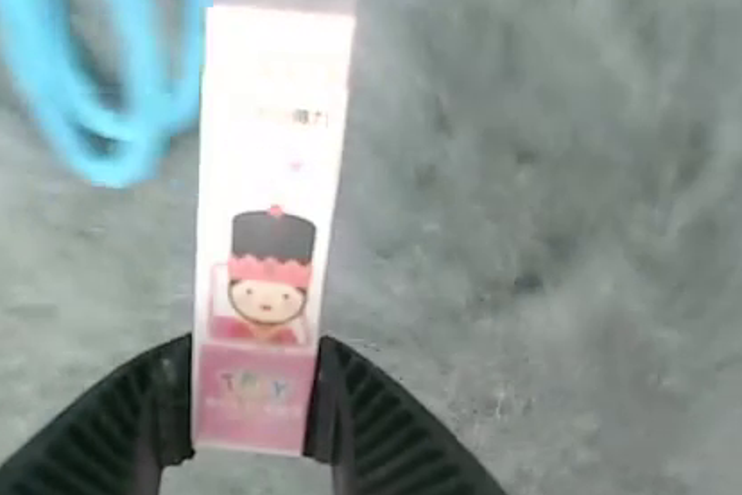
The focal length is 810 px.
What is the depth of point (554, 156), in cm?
20.4
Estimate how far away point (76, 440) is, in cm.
10.3
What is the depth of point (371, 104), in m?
0.200
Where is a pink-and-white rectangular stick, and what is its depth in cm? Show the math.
Pixel: (271, 164)
Edge pixels: (197, 212), (331, 223)
Apparent size = √((331 − 197)² + (223 − 212)²) = 134 px
Real size ≈ 1.9 cm
Depth = focal length × real size / apparent size = 810 × 1.9 / 134 = 11.5 cm
